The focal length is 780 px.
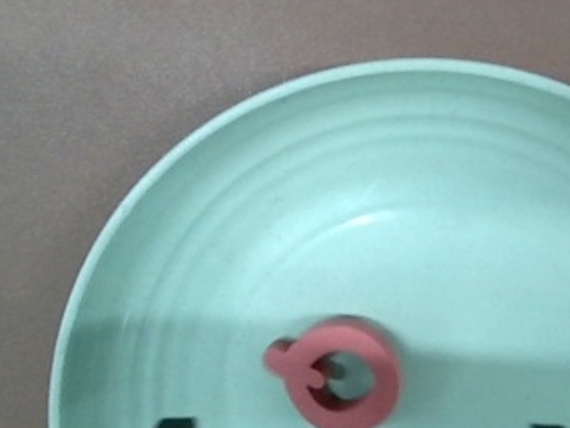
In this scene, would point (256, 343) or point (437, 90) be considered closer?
point (437, 90)

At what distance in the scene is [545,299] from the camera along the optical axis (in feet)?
0.684

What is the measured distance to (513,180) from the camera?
7.99 inches

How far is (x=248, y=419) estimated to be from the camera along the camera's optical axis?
0.231 m

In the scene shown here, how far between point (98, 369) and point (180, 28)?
0.098 metres

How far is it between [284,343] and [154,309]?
0.122ft

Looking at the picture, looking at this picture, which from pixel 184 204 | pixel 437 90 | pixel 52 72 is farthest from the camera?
pixel 52 72

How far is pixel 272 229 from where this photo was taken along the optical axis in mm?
220

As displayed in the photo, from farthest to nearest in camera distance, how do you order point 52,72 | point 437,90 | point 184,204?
1. point 52,72
2. point 184,204
3. point 437,90

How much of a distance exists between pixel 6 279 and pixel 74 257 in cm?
2.3

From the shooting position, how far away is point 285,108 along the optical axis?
0.660 ft

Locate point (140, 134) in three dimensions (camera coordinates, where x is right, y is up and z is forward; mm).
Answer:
(-41, 23, 234)

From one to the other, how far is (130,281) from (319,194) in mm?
57

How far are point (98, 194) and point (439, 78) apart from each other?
0.356 ft

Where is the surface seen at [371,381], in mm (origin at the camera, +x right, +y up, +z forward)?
(25, -47, 219)

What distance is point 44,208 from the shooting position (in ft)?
0.799

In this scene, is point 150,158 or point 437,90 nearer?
point 437,90

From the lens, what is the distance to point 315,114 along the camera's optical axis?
0.204 meters

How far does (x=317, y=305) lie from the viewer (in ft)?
0.729

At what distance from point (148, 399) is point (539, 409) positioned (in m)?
0.111

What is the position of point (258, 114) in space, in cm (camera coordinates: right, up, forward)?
(-0.6, 2.6, 20.1)

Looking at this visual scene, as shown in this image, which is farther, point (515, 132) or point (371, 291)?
point (371, 291)

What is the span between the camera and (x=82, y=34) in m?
0.234
